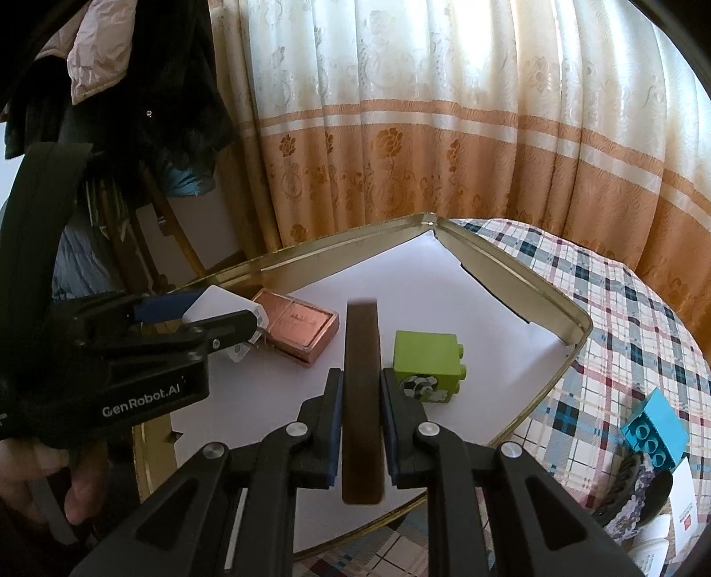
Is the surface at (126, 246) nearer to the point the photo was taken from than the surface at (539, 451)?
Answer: no
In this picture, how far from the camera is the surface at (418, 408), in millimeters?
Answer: 91 mm
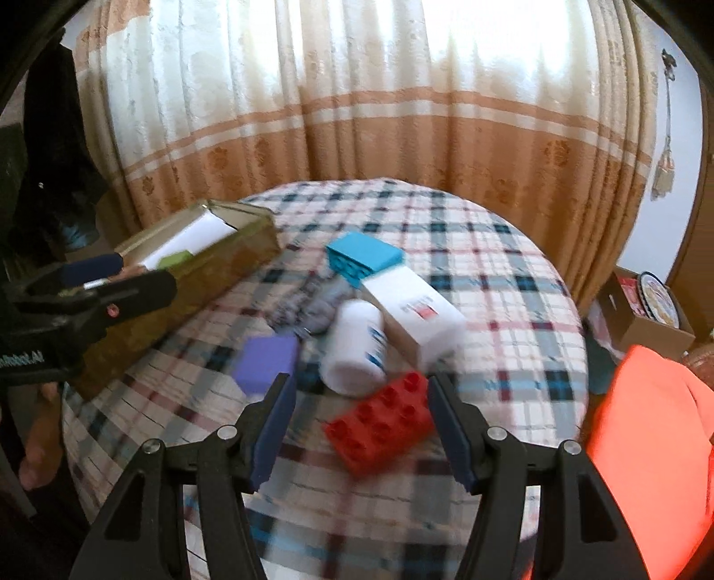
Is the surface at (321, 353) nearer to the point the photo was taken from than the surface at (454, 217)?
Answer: yes
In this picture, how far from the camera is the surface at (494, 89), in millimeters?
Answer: 430 mm
